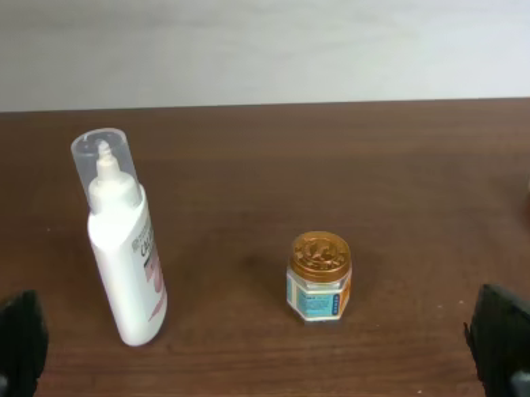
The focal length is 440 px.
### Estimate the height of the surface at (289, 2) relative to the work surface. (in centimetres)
around 13.9cm

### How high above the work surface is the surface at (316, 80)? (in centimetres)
around 3.3cm

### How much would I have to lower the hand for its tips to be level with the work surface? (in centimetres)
around 17.4cm

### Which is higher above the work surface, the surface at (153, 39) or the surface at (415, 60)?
the surface at (153, 39)

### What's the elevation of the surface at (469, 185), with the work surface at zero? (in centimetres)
around 0.0cm

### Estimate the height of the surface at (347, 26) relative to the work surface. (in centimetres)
around 10.7cm

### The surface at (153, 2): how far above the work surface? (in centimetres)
around 14.6cm

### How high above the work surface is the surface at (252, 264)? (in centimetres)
around 0.0cm

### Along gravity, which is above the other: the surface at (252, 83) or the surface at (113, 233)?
the surface at (113, 233)

